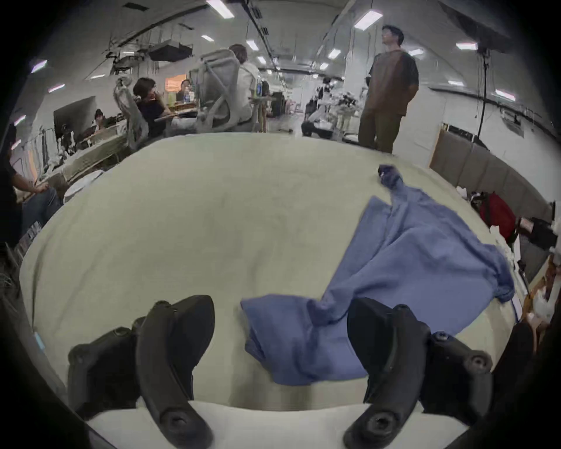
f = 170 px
Check which of the surface at (248, 362) and the surface at (386, 201) is farther from the camera. Answer: The surface at (386, 201).
So how far is the surface at (298, 260) from the surface at (303, 275) in inches? Answer: ~1 inch.
Determine whether the surface at (256, 203) is located at a distance greater than 20 inches from the camera. Reply YES or NO. Answer: NO.
Depth to the surface at (303, 275), please. (Unit: inches) Answer: ~7 inches.
